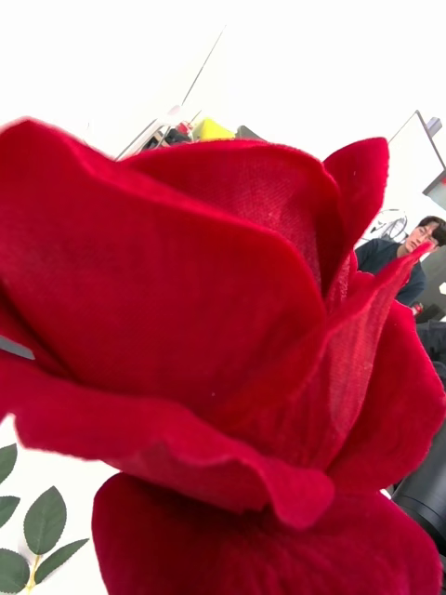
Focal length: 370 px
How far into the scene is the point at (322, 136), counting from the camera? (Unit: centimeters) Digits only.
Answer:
295.9
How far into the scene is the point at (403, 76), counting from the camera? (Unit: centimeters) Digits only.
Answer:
303.8
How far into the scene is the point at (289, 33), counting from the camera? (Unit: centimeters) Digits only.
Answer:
213.5
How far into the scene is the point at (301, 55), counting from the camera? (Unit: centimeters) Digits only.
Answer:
228.9
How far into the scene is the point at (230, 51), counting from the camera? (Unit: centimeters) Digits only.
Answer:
198.2
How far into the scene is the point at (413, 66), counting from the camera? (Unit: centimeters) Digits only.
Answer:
303.4
